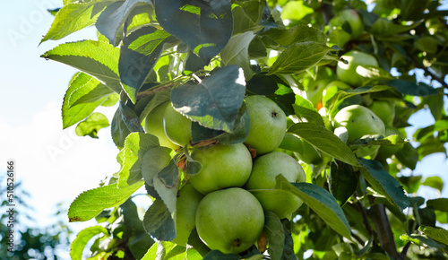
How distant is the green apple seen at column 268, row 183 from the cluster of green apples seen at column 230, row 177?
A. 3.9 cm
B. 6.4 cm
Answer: A
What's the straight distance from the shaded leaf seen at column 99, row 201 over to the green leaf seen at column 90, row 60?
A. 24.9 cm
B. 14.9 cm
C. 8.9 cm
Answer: B
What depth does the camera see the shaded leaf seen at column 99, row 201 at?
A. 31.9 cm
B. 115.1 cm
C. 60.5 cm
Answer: C
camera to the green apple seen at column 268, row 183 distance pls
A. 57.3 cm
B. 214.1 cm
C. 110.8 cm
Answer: A
